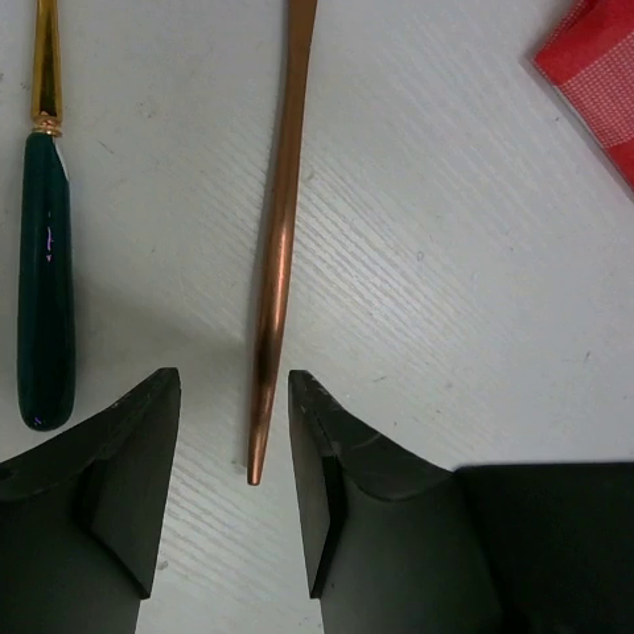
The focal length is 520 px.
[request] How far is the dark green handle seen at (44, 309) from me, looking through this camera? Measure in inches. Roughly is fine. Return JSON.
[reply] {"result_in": 6}
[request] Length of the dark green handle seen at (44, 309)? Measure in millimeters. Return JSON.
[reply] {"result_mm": 82}
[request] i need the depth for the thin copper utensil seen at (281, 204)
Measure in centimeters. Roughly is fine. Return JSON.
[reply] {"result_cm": 16}
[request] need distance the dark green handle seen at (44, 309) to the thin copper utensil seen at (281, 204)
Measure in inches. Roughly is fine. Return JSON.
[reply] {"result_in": 3}
